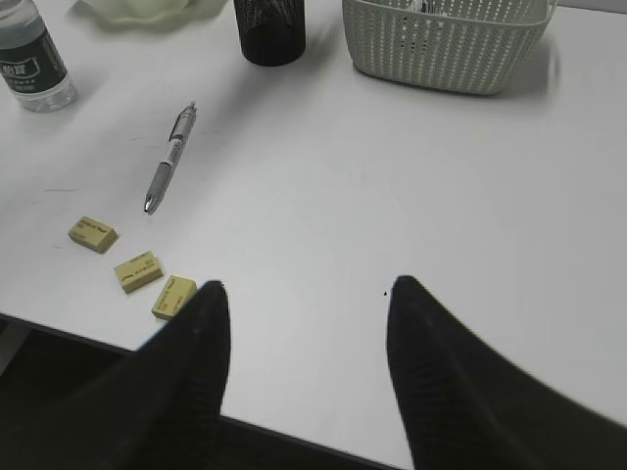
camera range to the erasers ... 36.7cm
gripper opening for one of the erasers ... 2.2cm
